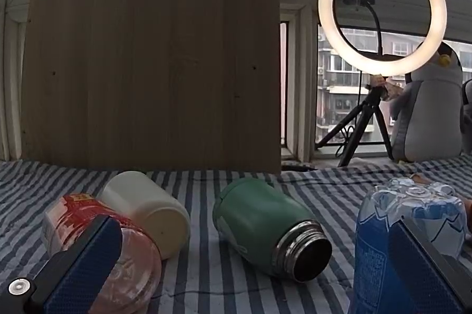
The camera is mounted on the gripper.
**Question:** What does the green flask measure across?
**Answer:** About 7.2 cm across.

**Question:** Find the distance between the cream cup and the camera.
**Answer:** Its depth is about 28.2 cm.

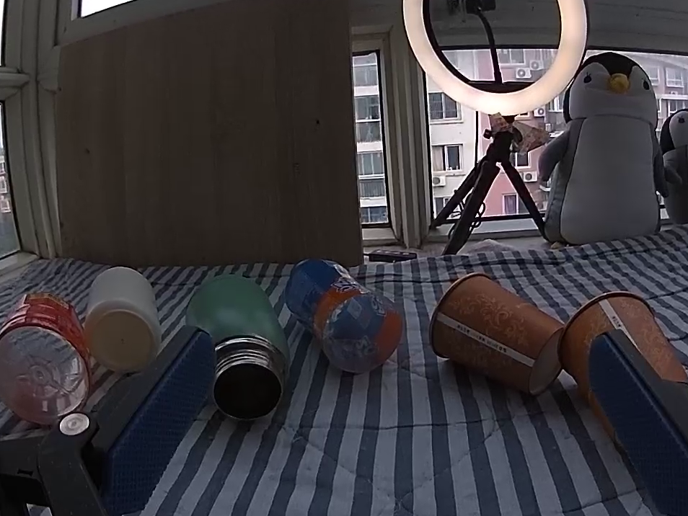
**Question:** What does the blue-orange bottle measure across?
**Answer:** About 5.5 cm across.

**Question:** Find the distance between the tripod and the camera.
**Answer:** Its depth is about 58.5 cm.

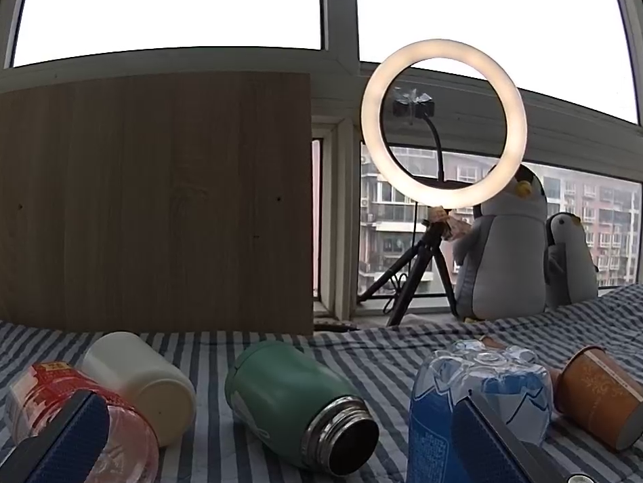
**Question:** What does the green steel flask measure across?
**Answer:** About 7.3 cm across.

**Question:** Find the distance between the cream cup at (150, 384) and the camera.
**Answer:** Its depth is about 28.3 cm.

